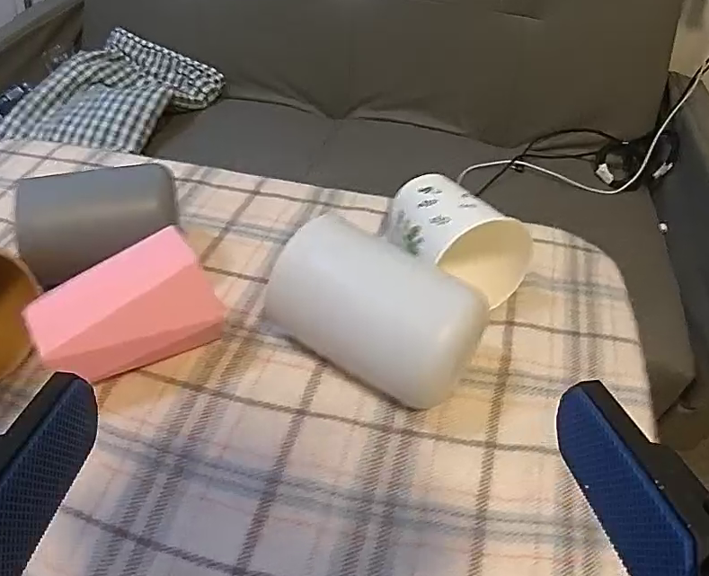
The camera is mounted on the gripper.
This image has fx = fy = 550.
What depth would a depth sensor at the camera report for pixel (124, 371)? Answer: 29.0 centimeters from the camera.
Less than 47 centimeters between the lens and pixel (52, 530)? Write 1 for yes and 0 for no. Answer: 1
Order pixel (483, 128) and pixel (156, 544) by distance to the camera: which is closest? Answer: That would be pixel (156, 544).
Pixel (495, 43) — depth? Answer: I'd estimate 84.1 centimeters.
From where this photo was taken, how far away is pixel (30, 211)? Answer: Depth: 28.5 centimeters.
